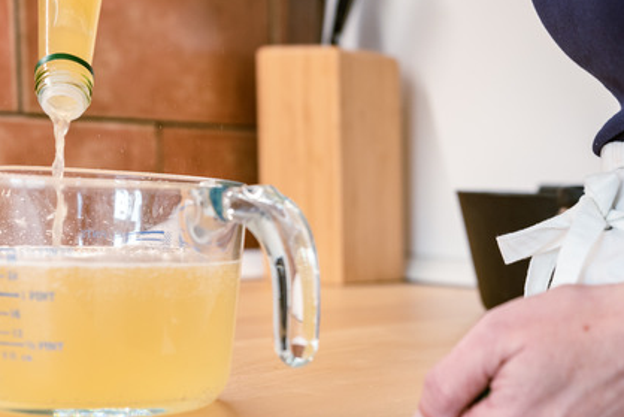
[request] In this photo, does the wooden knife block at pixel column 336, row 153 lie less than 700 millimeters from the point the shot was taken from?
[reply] nope
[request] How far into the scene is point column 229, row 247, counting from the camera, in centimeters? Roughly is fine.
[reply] The depth is 68 centimeters.
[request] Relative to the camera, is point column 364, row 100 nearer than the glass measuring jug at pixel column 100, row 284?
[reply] nope
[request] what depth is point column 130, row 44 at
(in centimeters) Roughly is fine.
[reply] About 130 centimeters.
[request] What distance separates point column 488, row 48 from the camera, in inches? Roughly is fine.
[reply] I'd say 52 inches.
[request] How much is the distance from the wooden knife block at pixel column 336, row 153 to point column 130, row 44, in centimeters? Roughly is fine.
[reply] Approximately 19 centimeters.
